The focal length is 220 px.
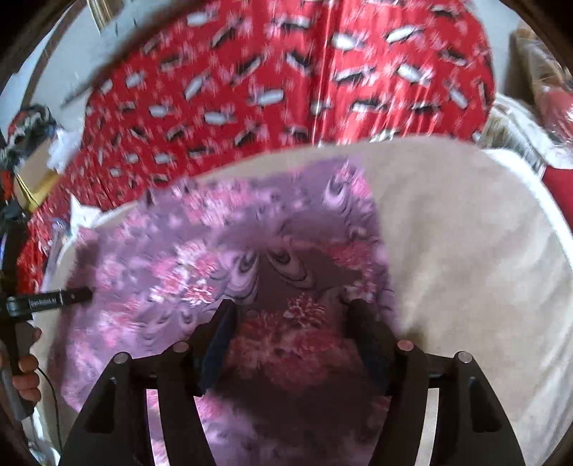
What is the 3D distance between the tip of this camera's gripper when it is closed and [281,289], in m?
0.013

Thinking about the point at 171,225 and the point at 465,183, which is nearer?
the point at 465,183

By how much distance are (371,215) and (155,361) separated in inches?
6.31

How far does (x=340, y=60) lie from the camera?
200 mm

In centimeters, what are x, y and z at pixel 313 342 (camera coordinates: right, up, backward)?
(1.3, -5.4, -11.4)

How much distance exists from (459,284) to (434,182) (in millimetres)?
100

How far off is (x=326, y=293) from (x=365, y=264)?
0.104ft

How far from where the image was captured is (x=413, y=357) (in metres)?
0.064

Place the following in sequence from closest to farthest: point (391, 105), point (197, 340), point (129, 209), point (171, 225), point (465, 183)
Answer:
point (197, 340) → point (465, 183) → point (171, 225) → point (391, 105) → point (129, 209)

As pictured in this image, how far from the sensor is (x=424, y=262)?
0.124 m

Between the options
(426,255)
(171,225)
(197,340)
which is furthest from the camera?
(171,225)

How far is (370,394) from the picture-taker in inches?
3.50

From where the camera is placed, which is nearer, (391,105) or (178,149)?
(391,105)

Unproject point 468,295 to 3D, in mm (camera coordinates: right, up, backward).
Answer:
(110, -31, -100)

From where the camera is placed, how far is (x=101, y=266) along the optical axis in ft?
0.695

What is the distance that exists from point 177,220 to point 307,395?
189 millimetres

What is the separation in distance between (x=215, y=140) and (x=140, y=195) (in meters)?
0.256

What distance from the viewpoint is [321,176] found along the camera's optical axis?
0.174 m

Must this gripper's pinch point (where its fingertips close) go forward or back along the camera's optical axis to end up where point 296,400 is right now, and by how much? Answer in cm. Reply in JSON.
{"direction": "back", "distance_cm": 3.3}

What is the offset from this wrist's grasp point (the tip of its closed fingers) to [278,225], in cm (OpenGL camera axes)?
(-1.0, 5.1, -3.5)

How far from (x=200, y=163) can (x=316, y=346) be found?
0.355 meters

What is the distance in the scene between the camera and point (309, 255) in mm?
146

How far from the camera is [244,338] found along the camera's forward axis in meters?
0.123

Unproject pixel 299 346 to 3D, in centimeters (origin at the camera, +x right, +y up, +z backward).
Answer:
(0.5, -5.7, -11.5)

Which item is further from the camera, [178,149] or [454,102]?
[178,149]

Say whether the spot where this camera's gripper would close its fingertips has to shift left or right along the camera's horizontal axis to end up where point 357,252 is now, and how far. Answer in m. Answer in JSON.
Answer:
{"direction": "right", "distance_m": 0.043}

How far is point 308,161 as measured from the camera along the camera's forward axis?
8.81 inches
